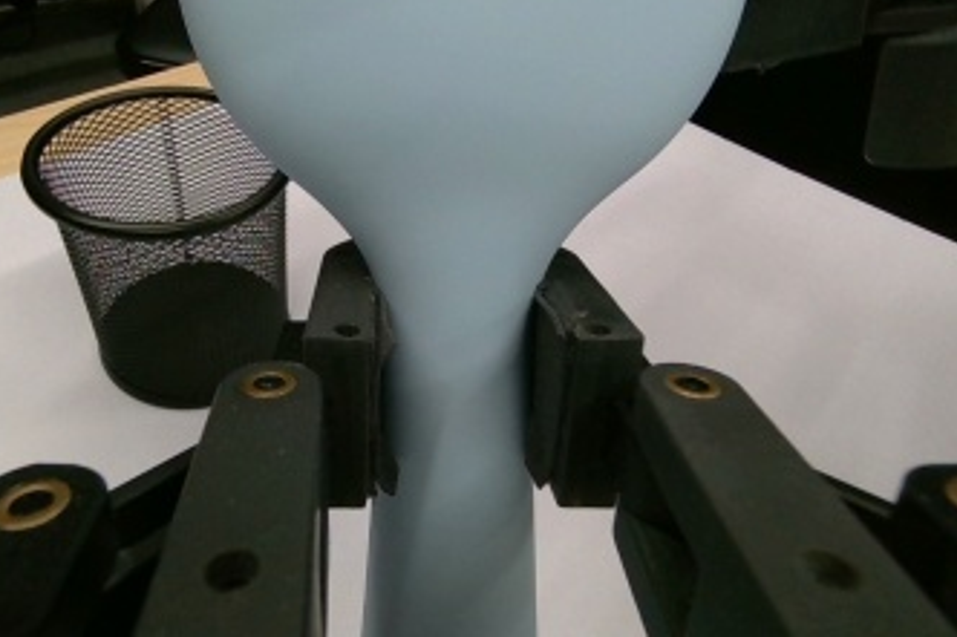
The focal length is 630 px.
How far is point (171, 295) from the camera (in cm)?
21.5
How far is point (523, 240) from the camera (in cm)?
8.4
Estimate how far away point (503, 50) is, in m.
0.069
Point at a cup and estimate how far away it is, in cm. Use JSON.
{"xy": [151, 180], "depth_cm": 26.5}
